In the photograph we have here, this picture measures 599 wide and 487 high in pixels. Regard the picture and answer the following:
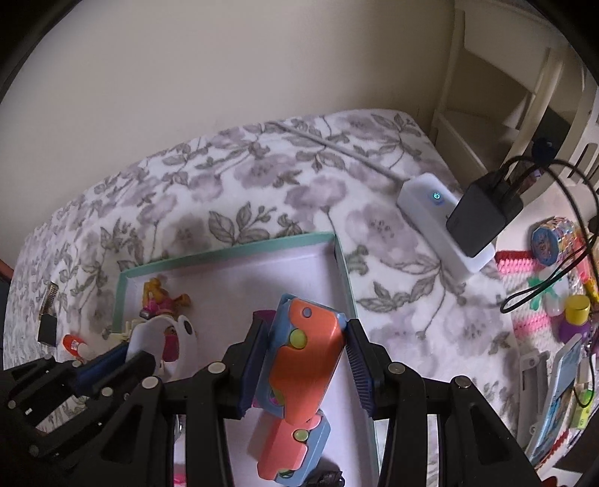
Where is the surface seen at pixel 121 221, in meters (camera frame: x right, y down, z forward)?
(-0.275, -0.064, 0.265)

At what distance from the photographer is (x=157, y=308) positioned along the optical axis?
175 millimetres

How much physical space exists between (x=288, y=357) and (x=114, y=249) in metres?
0.30

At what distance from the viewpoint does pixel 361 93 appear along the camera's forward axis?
31.0 cm

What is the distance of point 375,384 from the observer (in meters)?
0.07

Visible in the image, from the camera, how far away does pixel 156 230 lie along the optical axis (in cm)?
24.9

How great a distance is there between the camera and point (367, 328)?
18.4 centimetres

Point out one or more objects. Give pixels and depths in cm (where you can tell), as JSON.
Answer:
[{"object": "black charger", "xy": [456, 221], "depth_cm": 16.3}, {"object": "cream shelf", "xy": [524, 93]}]

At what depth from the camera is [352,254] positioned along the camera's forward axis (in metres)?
0.21

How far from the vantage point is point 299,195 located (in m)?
0.25

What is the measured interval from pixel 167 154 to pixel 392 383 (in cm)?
43.5

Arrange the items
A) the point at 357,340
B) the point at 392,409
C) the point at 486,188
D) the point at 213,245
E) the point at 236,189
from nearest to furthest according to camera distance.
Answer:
the point at 392,409
the point at 357,340
the point at 486,188
the point at 213,245
the point at 236,189

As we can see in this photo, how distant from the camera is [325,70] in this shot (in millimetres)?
270

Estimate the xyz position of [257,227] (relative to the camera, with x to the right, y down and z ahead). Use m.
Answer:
(-0.048, -0.038, 0.235)

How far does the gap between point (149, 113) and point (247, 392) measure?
44.3cm

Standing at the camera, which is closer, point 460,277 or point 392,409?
point 392,409

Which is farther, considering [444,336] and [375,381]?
[444,336]

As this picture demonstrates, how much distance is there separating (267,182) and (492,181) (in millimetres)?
233
